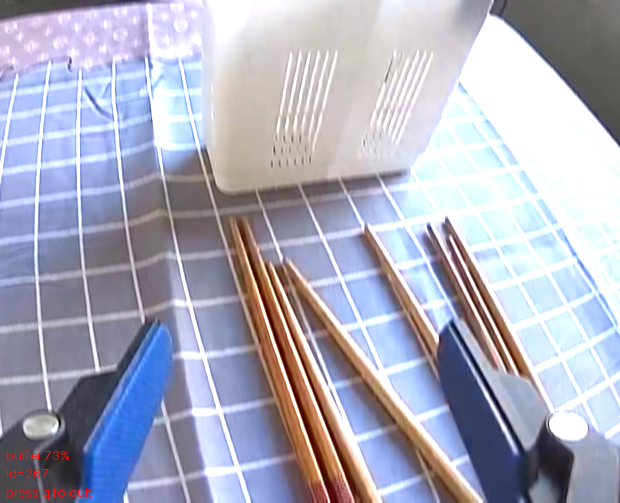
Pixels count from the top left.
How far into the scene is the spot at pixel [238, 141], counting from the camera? 9.5 inches
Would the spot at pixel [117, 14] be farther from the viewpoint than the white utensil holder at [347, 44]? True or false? true
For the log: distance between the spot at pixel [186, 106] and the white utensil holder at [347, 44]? 5.8 inches
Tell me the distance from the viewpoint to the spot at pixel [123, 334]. 8.6 inches
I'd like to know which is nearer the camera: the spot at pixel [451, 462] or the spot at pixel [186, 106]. the spot at pixel [451, 462]
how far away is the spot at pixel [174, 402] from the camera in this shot 8.0 inches
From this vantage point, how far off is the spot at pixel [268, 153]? 10.0 inches
